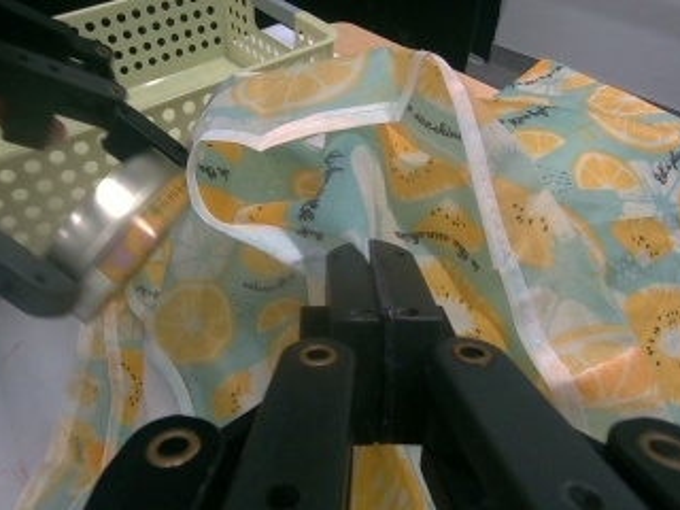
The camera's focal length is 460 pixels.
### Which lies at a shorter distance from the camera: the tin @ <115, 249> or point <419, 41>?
It's the tin @ <115, 249>.

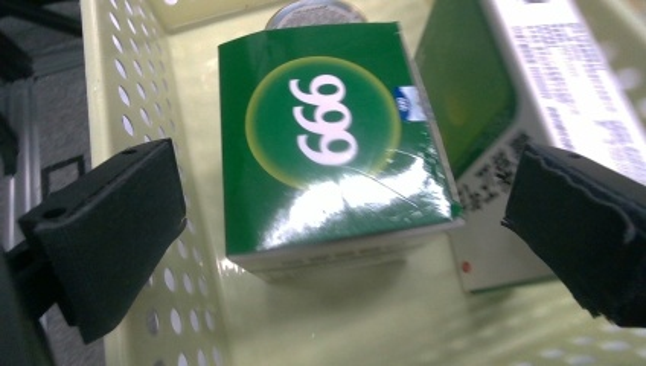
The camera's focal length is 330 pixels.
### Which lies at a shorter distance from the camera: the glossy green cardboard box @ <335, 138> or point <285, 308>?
It's the glossy green cardboard box @ <335, 138>.

